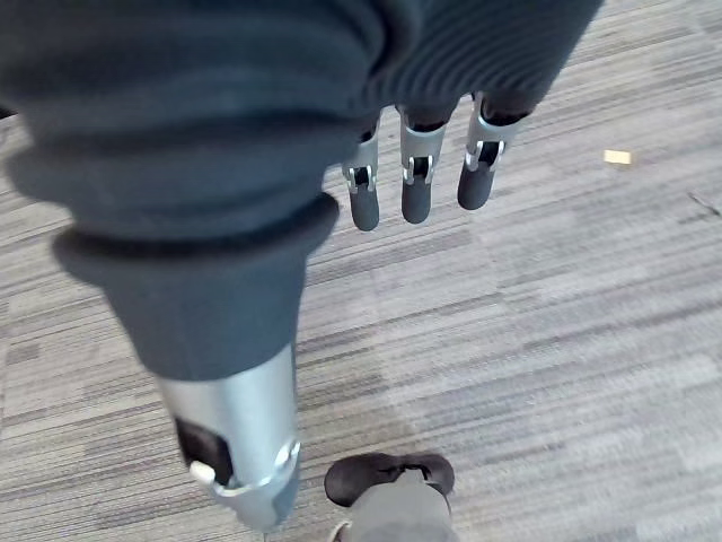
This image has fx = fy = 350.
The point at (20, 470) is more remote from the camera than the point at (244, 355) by 52cm.
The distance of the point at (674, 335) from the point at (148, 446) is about 80cm.
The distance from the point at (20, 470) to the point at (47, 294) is 30cm.
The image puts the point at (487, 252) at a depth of 56cm.
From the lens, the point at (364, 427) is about 52cm away.
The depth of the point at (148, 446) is 56cm.
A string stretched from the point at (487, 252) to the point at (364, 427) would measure 33cm.
